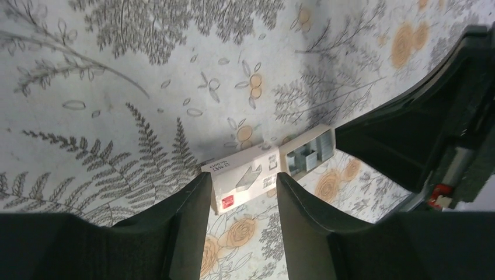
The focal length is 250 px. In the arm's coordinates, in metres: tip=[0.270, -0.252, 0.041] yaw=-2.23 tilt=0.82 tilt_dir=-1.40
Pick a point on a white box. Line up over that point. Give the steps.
White box: at (244, 171)
Spot straight below the gripper: (233, 167)
Offset right in the picture ≈ 0.007 m
Offset up in the picture ≈ -0.004 m
Picture right, in the arm's axes = (cos(yaw), sin(yaw)) = (cos(-2.23), sin(-2.23)) = (-0.612, -0.790)
Picture up, in the arm's axes = (-sin(yaw), cos(yaw)) = (0.790, -0.612)
Move = offset right * picture right + offset up * picture up = 0.007 * (-0.612, -0.790) + (-0.004) * (0.790, -0.612) = (-0.007, -0.003) m
Target = tip + move = (0.270, -0.252) + (-0.007, -0.003) = (0.263, -0.255) m
Distance to move = sqrt((-0.007)^2 + (-0.003)^2) = 0.008 m
Lined up before the move (within 0.02 m)? 0.008 < 0.02, so yes
